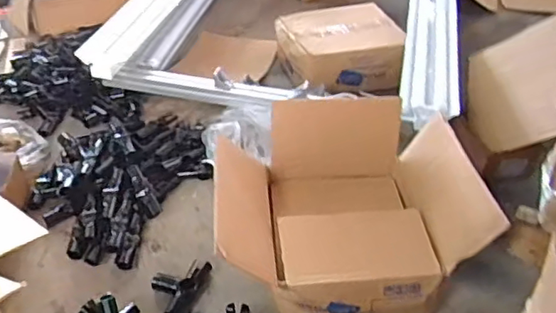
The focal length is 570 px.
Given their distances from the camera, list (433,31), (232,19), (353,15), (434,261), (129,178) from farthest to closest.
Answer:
(232,19)
(353,15)
(433,31)
(129,178)
(434,261)

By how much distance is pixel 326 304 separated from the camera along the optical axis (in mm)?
961

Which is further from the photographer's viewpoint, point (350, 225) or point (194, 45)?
point (194, 45)

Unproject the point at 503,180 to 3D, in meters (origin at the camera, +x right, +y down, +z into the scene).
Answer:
(0.536, 0.057, 1.365)

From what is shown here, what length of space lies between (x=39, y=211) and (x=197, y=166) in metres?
0.359

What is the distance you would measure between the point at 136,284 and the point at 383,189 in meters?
0.542

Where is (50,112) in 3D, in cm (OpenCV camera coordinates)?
(-60.8, -11.7, 150.8)

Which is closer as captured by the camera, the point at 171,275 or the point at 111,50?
the point at 171,275

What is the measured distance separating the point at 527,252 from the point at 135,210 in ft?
2.566

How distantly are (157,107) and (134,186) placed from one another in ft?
1.221

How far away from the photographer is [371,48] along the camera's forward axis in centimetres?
161.9

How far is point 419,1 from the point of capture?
1808 millimetres

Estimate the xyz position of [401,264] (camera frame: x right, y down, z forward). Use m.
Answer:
(0.229, 0.201, 1.062)

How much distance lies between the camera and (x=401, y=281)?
38.95 inches

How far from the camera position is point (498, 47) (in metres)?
1.449

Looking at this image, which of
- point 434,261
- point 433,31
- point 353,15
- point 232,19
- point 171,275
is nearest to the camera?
point 434,261

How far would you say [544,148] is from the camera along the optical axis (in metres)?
1.344

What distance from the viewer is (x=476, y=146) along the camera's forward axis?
1387 mm

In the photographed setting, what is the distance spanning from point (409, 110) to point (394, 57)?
1.074ft

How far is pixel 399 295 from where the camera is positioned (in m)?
0.990

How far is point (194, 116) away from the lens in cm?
150.6

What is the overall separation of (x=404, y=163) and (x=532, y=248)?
301 millimetres

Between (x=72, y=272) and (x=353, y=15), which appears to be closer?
(x=72, y=272)
